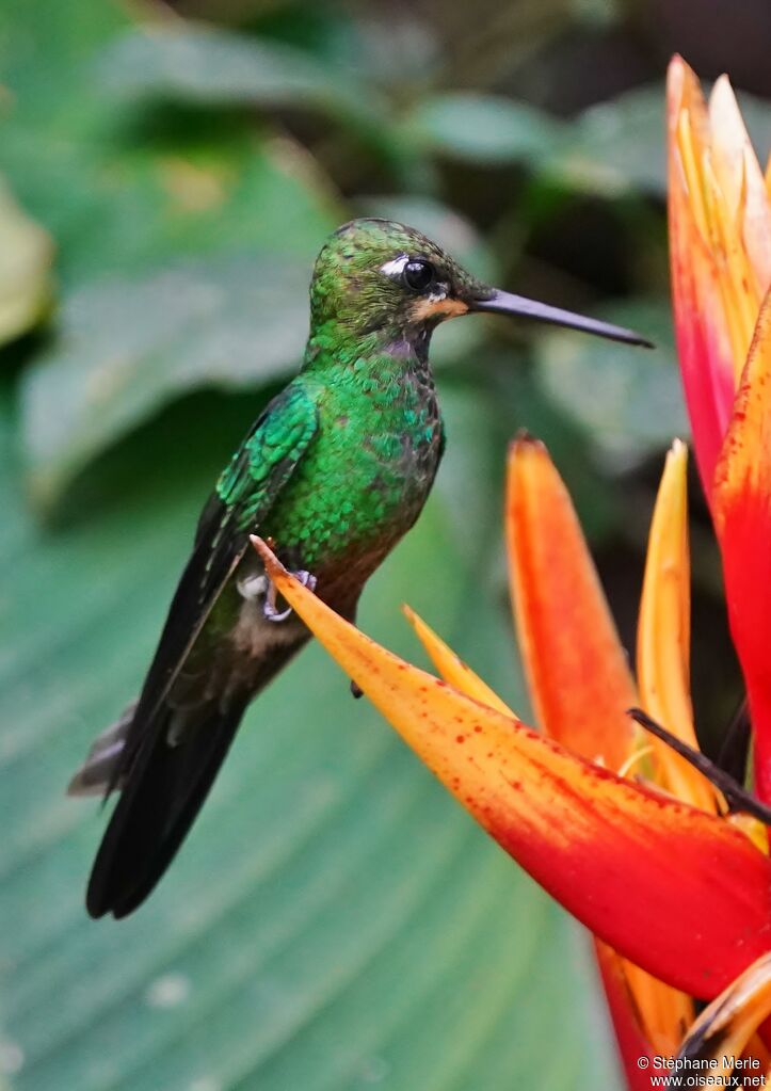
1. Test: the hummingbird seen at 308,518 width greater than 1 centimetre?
Yep.
